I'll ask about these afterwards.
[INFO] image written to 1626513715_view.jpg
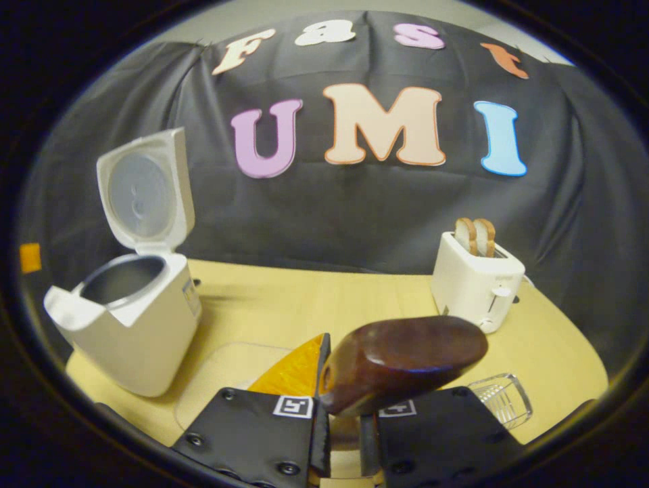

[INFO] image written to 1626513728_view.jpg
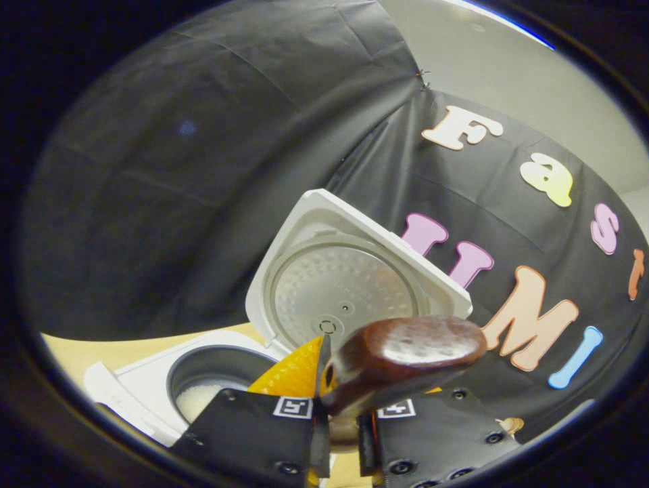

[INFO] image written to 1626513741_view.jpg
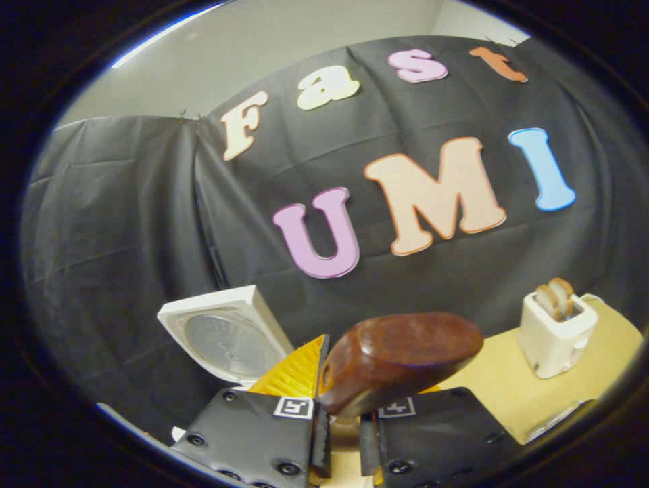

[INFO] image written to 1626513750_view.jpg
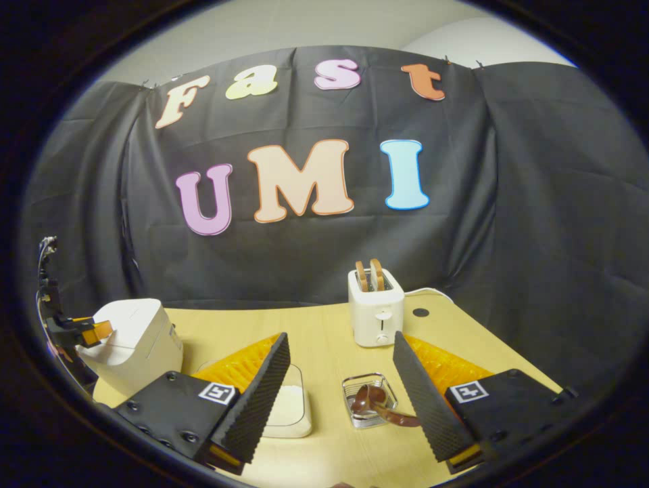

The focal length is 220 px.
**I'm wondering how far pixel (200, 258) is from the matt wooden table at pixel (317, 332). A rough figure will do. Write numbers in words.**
sixty centimetres

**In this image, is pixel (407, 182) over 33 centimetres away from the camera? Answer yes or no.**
yes

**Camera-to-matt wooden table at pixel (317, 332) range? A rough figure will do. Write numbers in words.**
fifty-nine centimetres

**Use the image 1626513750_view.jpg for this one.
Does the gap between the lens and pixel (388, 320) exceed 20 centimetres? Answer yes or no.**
yes

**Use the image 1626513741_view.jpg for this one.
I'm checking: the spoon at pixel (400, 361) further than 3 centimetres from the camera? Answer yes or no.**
yes

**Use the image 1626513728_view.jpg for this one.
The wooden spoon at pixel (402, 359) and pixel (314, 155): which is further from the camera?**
pixel (314, 155)

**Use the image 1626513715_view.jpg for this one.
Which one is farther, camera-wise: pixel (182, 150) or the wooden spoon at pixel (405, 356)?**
pixel (182, 150)

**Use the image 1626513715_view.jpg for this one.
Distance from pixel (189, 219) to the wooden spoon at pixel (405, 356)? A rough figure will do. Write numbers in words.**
thirty-nine centimetres

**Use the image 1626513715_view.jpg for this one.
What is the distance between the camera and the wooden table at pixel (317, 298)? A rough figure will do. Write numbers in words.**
forty-eight centimetres

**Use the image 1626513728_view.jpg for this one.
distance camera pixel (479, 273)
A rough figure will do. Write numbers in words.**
fifty-one centimetres

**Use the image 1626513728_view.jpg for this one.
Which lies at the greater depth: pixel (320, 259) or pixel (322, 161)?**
pixel (322, 161)

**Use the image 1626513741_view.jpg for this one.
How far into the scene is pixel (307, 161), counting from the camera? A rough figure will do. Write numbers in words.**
sixty-seven centimetres

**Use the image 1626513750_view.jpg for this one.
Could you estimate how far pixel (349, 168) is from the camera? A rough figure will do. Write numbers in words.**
seventy-five centimetres

